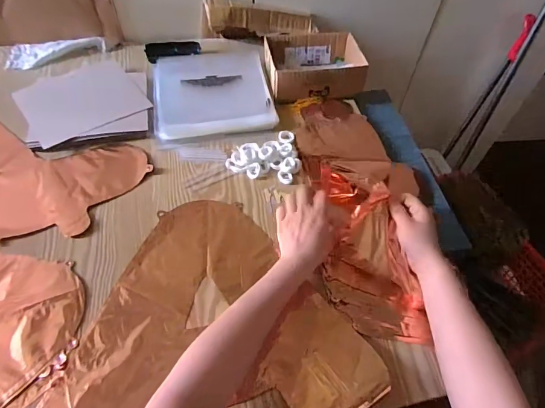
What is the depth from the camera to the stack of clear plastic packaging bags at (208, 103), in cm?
71.2
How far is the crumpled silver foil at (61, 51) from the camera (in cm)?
75.4
